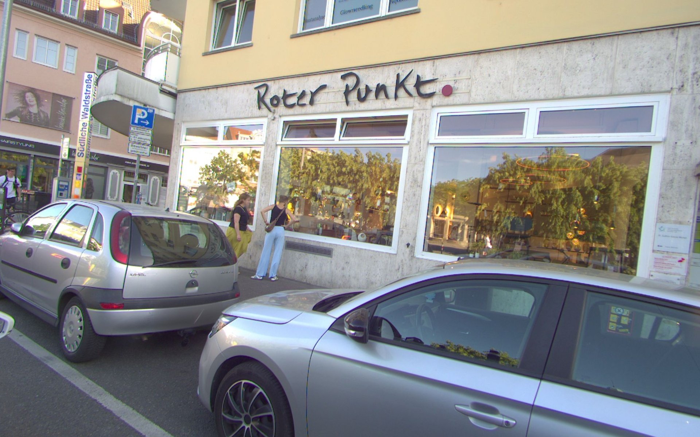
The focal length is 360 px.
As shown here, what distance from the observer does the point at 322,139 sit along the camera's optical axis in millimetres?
7676

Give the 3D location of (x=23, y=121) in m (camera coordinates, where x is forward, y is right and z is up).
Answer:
(21.11, -19.24, 6.02)

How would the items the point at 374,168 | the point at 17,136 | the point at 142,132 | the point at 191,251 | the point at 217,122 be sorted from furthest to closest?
the point at 17,136 → the point at 374,168 → the point at 217,122 → the point at 142,132 → the point at 191,251

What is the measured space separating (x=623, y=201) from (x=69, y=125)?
2831 cm

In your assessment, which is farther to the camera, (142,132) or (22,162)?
(22,162)

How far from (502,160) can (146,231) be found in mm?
8621

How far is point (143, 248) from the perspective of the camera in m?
3.63

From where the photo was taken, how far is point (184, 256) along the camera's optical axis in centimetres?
364

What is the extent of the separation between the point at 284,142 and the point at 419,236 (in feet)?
12.4

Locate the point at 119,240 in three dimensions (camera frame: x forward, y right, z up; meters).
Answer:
(3.34, -2.15, -0.11)

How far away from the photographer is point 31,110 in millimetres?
21284

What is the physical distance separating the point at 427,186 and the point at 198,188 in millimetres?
7332

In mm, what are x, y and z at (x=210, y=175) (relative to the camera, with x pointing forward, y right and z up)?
(11014, -4326, 1547)

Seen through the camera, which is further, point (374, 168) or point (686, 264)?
point (374, 168)

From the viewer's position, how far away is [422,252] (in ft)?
21.0

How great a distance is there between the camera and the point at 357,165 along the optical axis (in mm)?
16462

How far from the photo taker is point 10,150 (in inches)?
822

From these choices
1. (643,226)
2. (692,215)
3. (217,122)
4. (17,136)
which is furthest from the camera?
(17,136)

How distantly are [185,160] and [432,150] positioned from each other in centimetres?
725

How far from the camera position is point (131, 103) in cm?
932

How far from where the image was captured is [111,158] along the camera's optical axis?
937 inches

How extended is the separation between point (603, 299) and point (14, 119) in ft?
95.1

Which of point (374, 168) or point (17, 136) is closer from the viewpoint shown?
point (374, 168)
